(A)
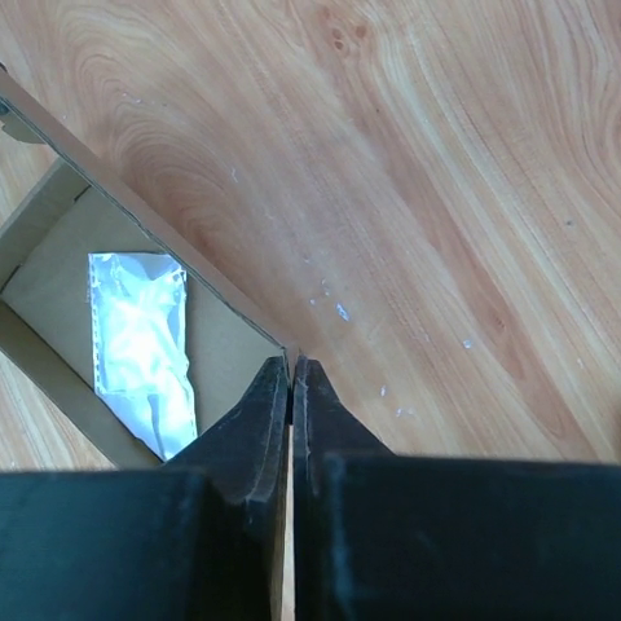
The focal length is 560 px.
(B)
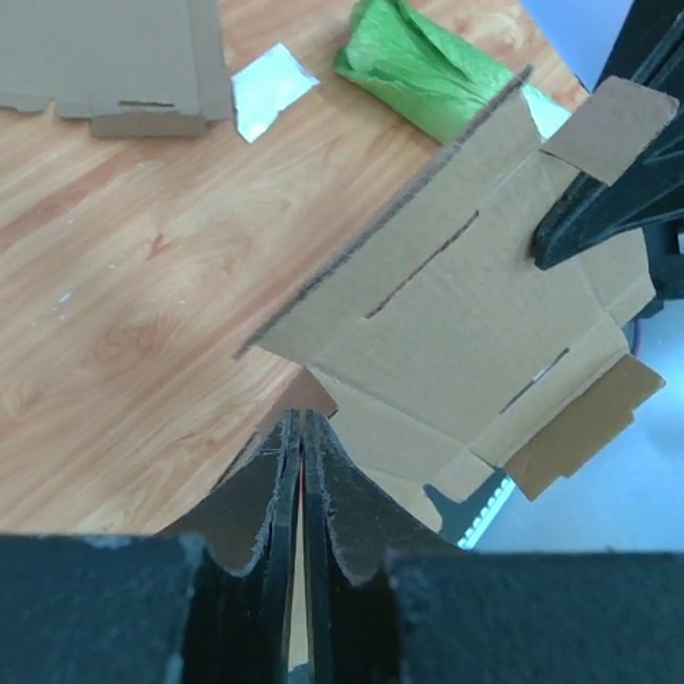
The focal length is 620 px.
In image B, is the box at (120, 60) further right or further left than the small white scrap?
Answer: left
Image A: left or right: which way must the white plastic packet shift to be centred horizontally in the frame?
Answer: right
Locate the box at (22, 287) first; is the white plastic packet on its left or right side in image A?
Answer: right
